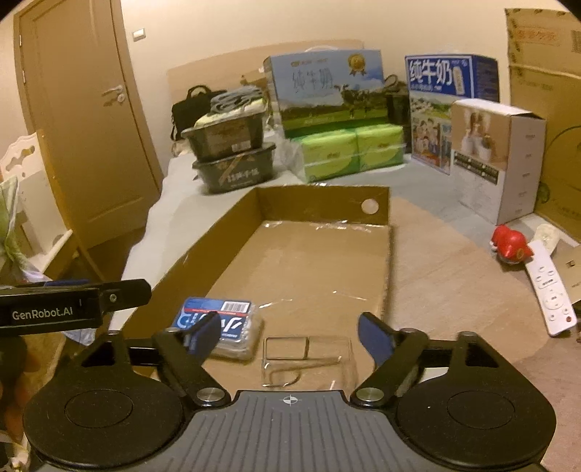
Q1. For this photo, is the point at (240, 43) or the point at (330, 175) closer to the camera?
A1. the point at (330, 175)

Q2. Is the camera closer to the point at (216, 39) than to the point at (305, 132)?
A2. no

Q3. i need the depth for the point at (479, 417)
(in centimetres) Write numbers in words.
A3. four centimetres

